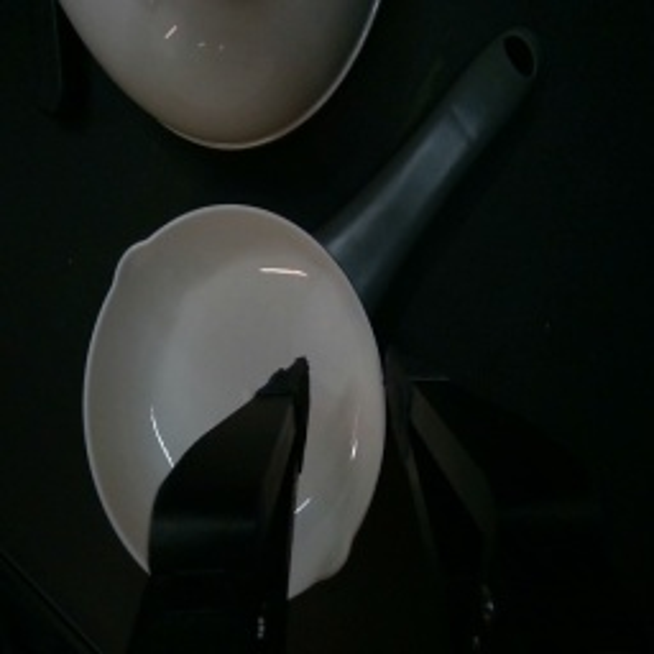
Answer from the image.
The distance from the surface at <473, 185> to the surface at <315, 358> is 8.4 cm.
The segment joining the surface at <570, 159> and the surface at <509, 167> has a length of 2.3 cm.
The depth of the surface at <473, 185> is 16.3 cm.
